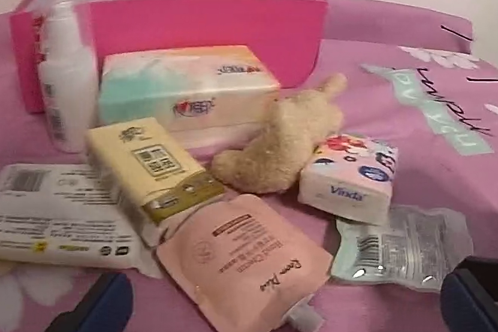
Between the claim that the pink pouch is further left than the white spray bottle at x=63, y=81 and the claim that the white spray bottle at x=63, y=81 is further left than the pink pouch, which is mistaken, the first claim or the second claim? The first claim
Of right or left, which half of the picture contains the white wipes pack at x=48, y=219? Left
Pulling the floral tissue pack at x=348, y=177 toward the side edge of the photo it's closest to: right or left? Right
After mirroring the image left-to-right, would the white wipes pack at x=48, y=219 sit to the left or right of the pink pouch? Right
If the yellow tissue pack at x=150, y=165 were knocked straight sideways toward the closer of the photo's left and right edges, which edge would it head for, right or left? Left
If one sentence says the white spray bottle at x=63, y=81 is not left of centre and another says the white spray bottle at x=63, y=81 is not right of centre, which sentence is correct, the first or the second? The second
